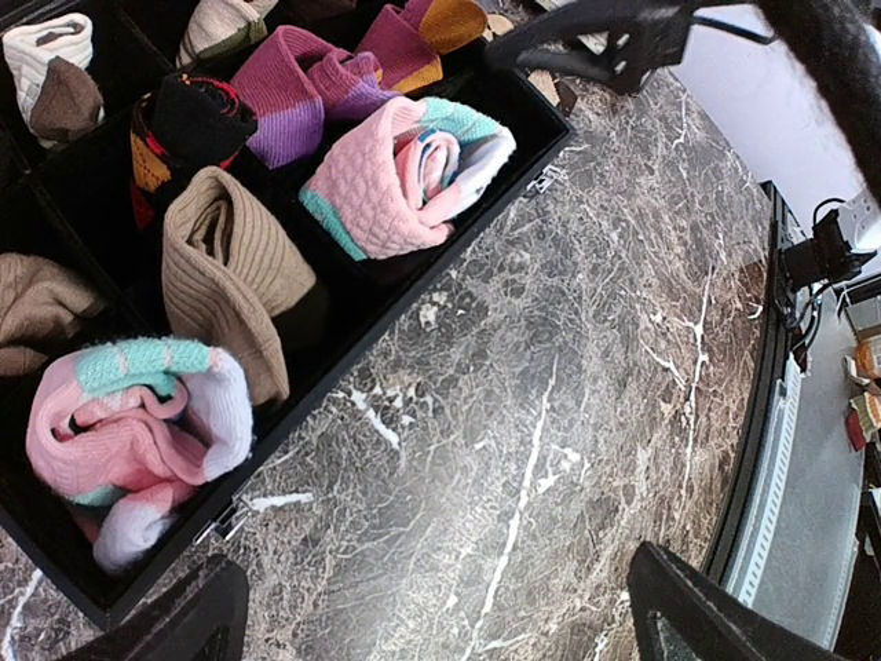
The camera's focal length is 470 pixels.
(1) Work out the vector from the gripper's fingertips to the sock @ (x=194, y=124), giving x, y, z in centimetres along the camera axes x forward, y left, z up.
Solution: [5.5, 8.8, 13.0]
